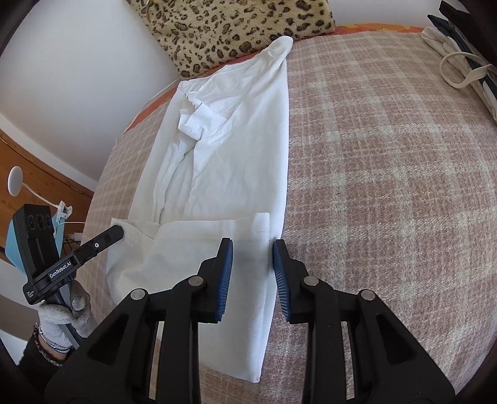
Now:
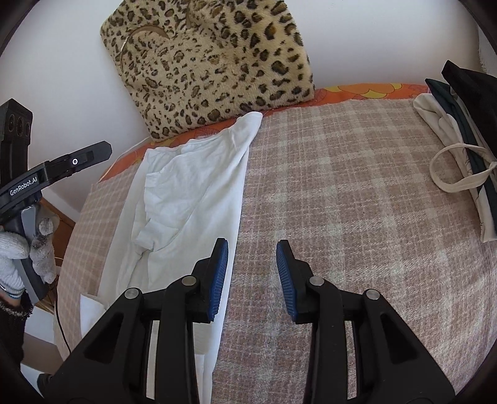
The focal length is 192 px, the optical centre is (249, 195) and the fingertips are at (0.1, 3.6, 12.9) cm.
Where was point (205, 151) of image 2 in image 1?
[243, 68]
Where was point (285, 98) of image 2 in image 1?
[310, 29]
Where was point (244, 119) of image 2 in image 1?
[277, 41]
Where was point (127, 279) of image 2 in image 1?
[167, 182]
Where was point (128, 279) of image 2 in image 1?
[167, 182]
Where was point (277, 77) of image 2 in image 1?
[302, 12]
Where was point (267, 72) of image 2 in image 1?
[293, 8]
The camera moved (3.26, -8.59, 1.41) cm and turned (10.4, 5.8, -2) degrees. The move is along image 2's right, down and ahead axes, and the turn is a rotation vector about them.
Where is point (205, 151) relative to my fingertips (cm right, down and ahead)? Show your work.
Same point in image 1: (243, 68)
Lens distortion: too large to triangulate
Estimated depth ≈ 26.5 cm
Right of the camera ≈ -6.4 cm
Down from the camera ≈ -6.4 cm
Offset = (right, down, depth) - fingertips = (-6.4, -6.4, 26.5) - (0.1, 3.6, 12.9) = (-6.5, -10.0, 13.6) cm
Between the fingers? no
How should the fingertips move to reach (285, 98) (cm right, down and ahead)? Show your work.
Same point in image 1: (310, 29)
Lens distortion: too large to triangulate
Estimated depth ≈ 26.7 cm
Right of the camera ≈ 5.6 cm
Down from the camera ≈ -15.1 cm
Offset = (right, down, depth) - fingertips = (5.6, -15.1, 26.7) - (0.1, 3.6, 12.9) = (5.5, -18.7, 13.8) cm
Between the fingers? no
